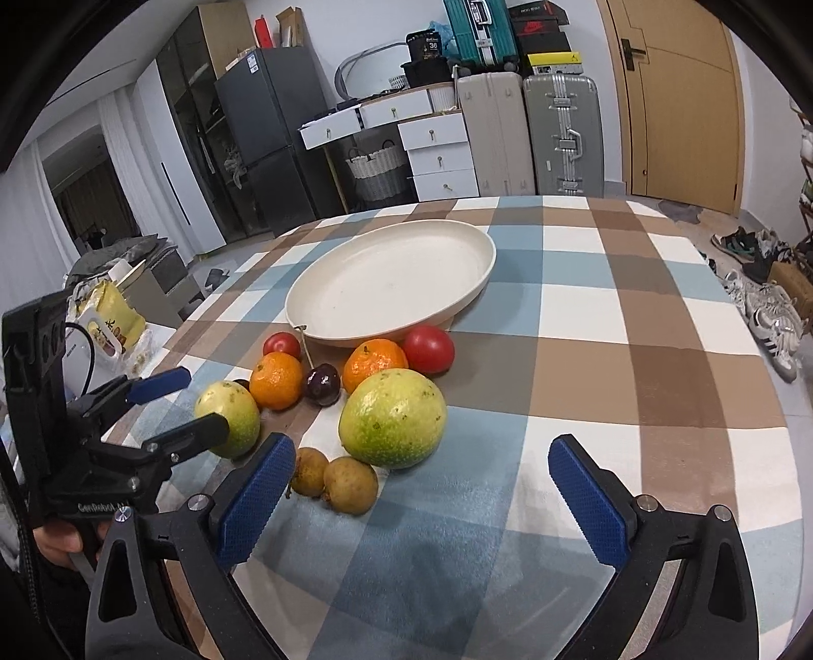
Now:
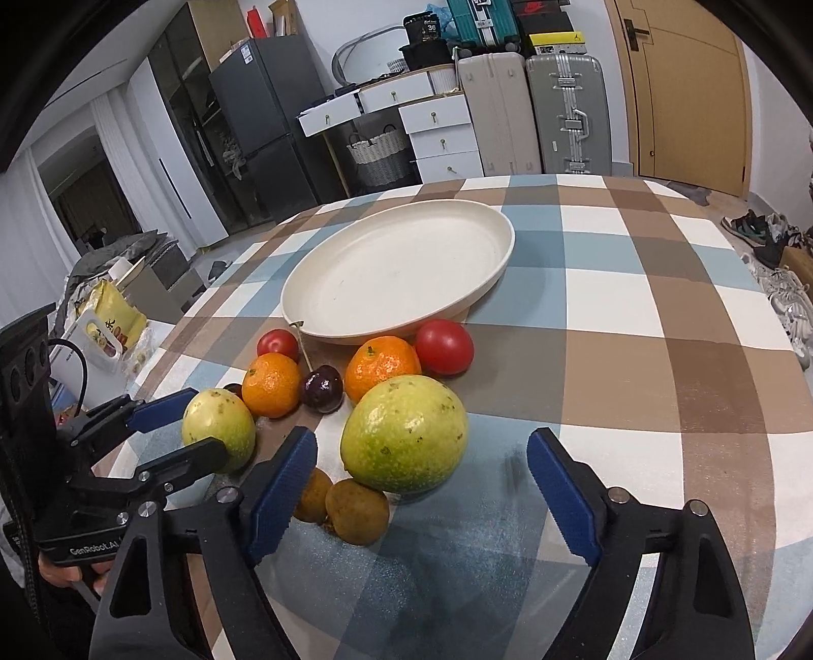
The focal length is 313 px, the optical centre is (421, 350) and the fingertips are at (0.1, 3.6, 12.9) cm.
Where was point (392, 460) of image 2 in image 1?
[381, 434]
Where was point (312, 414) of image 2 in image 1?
[312, 406]
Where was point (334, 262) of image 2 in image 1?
[334, 273]
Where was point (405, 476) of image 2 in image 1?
[392, 448]
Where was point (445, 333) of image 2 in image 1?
[430, 337]
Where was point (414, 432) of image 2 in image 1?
[400, 411]
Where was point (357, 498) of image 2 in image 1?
[350, 472]
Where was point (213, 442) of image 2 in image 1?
[216, 418]
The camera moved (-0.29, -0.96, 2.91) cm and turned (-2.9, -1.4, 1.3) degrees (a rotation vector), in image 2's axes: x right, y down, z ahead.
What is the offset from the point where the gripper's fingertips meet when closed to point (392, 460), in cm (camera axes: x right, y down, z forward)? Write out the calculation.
In image 1: (381, 434)
Lens distortion: small
Without the rotation = (381, 434) rotated by (2.9, 1.4, -1.3) degrees = (391, 418)
Shift in y = 418 - 460 = -42 px
Pixels from centre = 418 - 350 = 68 px
Depth = (focal length · move down - pixels from centre · move ahead) / shift = (313 · (-0.96) - 68 · 2.91) / (-42) = (-300.48 - 197.88) / (-42) = -498.36 / (-42) = 11.9 cm
Right of the camera ≈ -1.2 cm
Down from the camera ≈ 4.4 cm
From the fingertips = (right, down, depth) - fingertips = (-1.2, 4.4, 11.9) - (0.1, 3.6, 12.9) = (-1.3, 0.8, -1.0) cm
Between the fingers? yes
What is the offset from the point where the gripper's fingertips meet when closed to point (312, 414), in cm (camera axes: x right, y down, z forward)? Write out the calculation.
In image 1: (312, 406)
Lens distortion: small
Without the rotation = (312, 406) rotated by (2.9, 1.4, -1.3) degrees = (322, 392)
Shift in y = 392 - 414 = -22 px
Pixels from centre = 392 - 350 = 42 px
Depth = (focal length · move down - pixels from centre · move ahead) / shift = (313 · (-0.96) - 42 · 2.91) / (-22) = (-300.48 - 122.22) / (-22) = -422.7 / (-22) = 19.2 cm
Right of the camera ≈ -7.1 cm
Down from the camera ≈ 4.2 cm
From the fingertips = (right, down, depth) - fingertips = (-7.1, 4.2, 19.2) - (0.1, 3.6, 12.9) = (-7.2, 0.6, 6.3) cm
Between the fingers? no
